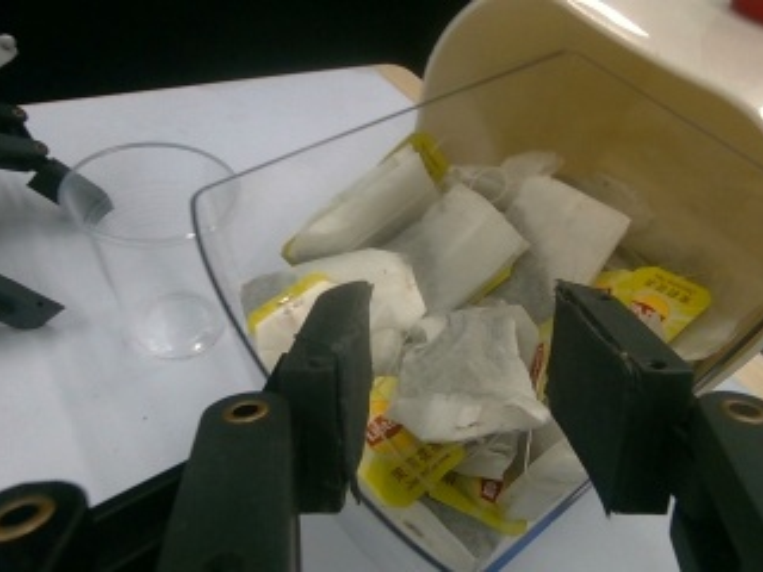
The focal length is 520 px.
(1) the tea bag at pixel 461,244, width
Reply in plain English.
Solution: 1.4 in or so.
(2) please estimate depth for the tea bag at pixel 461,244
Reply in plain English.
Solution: Approximately 6.9 in.
